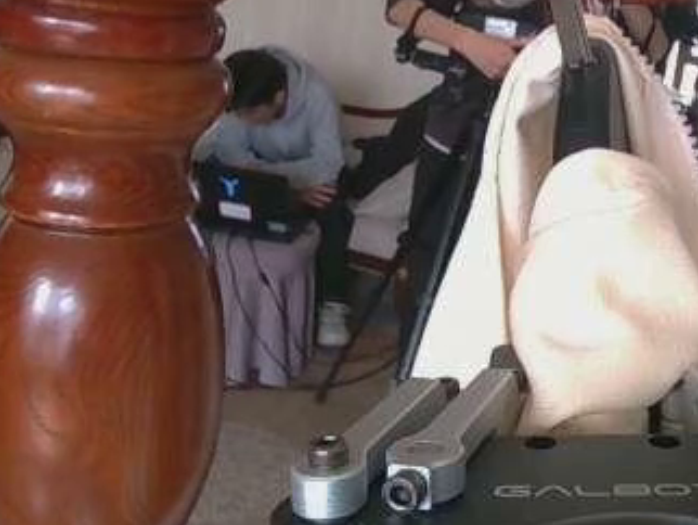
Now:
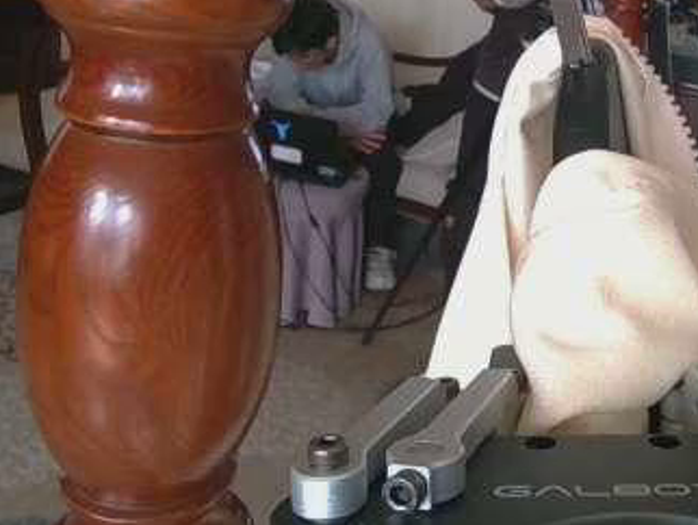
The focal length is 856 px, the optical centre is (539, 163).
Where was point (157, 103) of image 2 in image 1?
[98, 198]
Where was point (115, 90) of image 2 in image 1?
[58, 187]
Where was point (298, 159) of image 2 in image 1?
[247, 215]
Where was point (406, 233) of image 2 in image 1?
[359, 286]
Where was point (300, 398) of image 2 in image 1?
[252, 460]
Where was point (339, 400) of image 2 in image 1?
[292, 461]
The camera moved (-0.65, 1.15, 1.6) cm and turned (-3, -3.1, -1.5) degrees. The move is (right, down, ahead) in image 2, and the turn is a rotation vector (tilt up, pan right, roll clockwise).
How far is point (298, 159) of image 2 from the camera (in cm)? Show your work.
Same point in image 1: (247, 215)
Lens distortion: small
Corrected for the turn = (247, 215) rotated by (3, 3.1, 1.5) degrees = (298, 163)
Disparity in y = 163 - 159 = 4 px, too small to triangulate
Depth ~ 261.5 cm
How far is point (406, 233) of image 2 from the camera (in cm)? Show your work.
Same point in image 1: (359, 286)
Lens distortion: small
Corrected for the turn = (359, 286) rotated by (3, 3.1, 1.5) degrees = (405, 236)
Disparity in y = 236 - 233 = 3 px, too small to triangulate
Depth ~ 314.9 cm
